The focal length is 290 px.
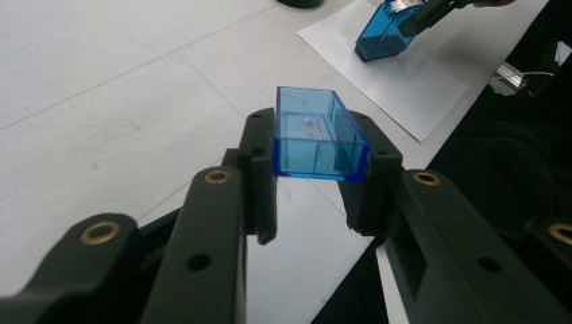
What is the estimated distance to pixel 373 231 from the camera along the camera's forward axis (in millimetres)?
96

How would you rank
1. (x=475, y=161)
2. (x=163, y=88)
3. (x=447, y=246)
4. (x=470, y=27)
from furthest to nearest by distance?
(x=470, y=27) > (x=475, y=161) > (x=163, y=88) > (x=447, y=246)

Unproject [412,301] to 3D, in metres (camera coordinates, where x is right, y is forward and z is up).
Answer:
(0.031, 0.073, -0.035)

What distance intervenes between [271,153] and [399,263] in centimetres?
4.8

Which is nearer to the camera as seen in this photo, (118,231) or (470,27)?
(118,231)

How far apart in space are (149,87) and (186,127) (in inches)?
1.64

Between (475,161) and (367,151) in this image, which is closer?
(367,151)

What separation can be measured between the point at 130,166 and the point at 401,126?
0.21 m

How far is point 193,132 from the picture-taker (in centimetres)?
19.6

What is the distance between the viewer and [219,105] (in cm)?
21.1

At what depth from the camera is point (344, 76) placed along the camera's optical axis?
0.26m

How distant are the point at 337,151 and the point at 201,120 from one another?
136 millimetres

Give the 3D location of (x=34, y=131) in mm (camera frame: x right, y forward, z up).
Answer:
(-148, 170, 18)

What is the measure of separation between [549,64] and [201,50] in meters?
1.01

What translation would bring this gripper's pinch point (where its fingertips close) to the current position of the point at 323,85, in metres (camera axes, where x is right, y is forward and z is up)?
(0.026, 0.139, 0.060)

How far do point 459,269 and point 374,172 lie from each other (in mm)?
40

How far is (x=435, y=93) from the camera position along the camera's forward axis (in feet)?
0.91

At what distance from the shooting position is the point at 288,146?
0.294 feet

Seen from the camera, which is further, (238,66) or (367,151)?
(238,66)

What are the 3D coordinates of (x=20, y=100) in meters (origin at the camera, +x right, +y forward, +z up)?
(-0.161, 0.176, 0.037)

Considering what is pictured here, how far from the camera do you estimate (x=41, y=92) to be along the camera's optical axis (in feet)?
0.60

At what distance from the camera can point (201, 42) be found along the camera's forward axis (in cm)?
23.5

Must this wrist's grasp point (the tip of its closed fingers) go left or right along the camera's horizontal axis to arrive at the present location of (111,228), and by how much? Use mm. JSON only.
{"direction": "left", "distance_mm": 43}

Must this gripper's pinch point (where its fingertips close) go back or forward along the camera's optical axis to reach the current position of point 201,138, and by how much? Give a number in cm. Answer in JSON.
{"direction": "forward", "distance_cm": 8.9}

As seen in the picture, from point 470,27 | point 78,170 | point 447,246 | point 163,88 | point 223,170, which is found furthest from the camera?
point 470,27

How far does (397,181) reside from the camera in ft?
0.29

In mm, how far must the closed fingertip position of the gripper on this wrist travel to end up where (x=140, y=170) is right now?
115
